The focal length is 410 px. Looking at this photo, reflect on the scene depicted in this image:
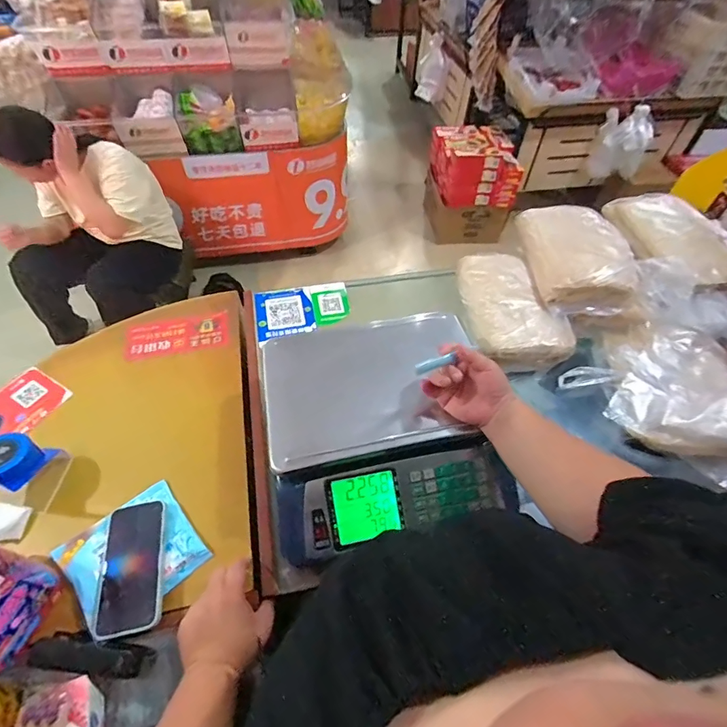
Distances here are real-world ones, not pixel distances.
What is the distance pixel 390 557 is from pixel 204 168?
1912 millimetres

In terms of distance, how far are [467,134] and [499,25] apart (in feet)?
1.76

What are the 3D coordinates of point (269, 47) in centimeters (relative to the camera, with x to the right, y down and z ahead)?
(-39.9, -133.8, 177.4)

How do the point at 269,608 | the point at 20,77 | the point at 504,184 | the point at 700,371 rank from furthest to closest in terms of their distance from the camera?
the point at 504,184
the point at 20,77
the point at 700,371
the point at 269,608

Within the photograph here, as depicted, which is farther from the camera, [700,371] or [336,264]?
[336,264]

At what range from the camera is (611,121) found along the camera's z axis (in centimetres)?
230.1

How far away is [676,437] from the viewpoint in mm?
705

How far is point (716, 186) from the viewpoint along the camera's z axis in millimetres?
1087

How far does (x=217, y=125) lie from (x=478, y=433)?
1.76 m

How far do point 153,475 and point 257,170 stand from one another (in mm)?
1683

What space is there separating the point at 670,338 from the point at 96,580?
41.15 inches

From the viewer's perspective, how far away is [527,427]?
51.3 centimetres

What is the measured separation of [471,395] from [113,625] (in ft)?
1.78

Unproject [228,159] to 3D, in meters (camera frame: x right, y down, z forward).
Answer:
(-0.608, -0.919, 1.878)

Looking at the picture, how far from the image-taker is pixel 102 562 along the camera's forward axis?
560 millimetres

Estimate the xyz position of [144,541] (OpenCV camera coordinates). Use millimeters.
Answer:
(-305, 249, 572)

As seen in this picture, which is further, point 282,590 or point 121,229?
point 121,229

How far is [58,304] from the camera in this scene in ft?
5.76

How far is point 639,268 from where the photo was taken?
88.0 cm

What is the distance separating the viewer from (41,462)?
61.5cm

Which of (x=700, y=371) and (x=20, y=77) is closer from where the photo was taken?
(x=700, y=371)

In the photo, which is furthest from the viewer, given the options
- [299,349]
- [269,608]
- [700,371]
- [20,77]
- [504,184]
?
[504,184]

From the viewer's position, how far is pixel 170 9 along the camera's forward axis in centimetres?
159.0
